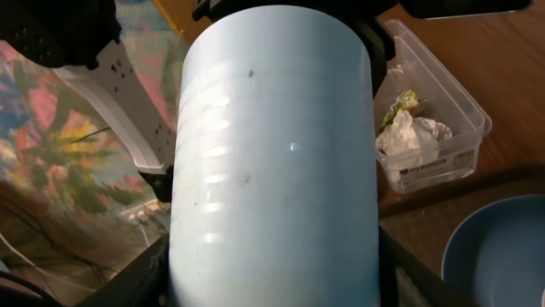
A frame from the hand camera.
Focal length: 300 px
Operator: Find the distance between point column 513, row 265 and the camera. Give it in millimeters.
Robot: 324
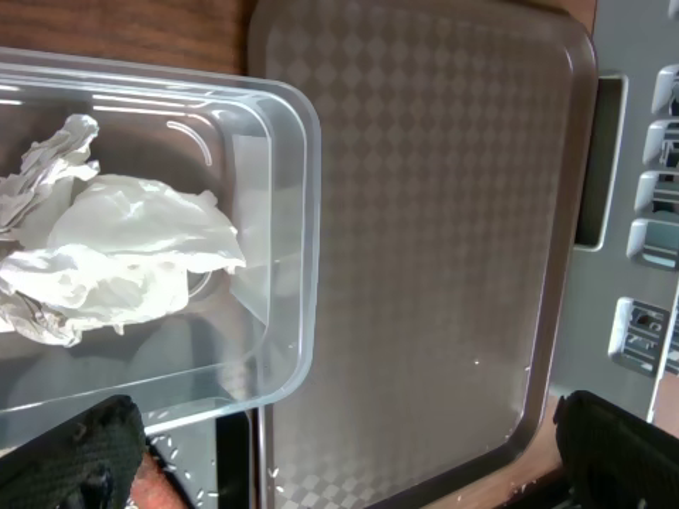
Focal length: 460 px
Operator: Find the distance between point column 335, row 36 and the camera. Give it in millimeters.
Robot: 272
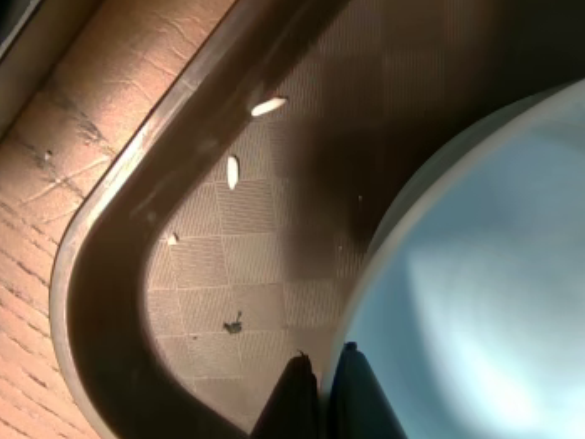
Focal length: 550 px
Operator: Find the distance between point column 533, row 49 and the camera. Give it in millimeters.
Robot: 107
